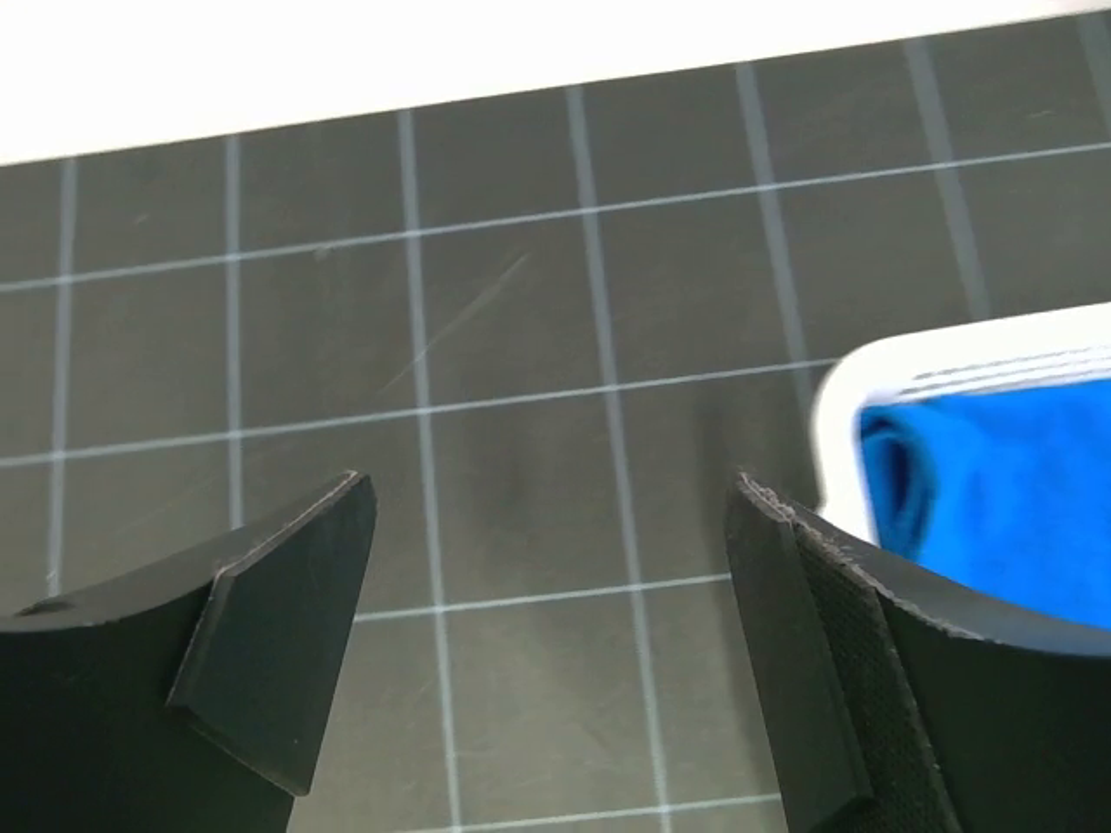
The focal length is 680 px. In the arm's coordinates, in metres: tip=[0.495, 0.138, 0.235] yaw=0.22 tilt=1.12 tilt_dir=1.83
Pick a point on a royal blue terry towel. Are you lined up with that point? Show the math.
Royal blue terry towel: at (990, 485)
Where the gripper would land, going straight down: (588, 548)
Error right in the picture ≈ 0.181 m
Error up in the picture ≈ 0.024 m
Picture right, in the arm's axes = (cos(yaw), sin(yaw)) = (cos(0.22), sin(0.22)) = (0.976, 0.218)
Picture up, in the arm's axes = (-sin(yaw), cos(yaw)) = (-0.218, 0.976)
Move = error right × picture right + error up × picture up = 0.181 × (0.976, 0.218) + 0.024 × (-0.218, 0.976) = (0.171, 0.063) m
Target = tip + move = (0.495, 0.138) + (0.171, 0.063) = (0.666, 0.201) m
Distance to move = √(0.171² + 0.063²) = 0.182 m
Lined up (within 0.02 m)? 0.182 ≥ 0.02, so no
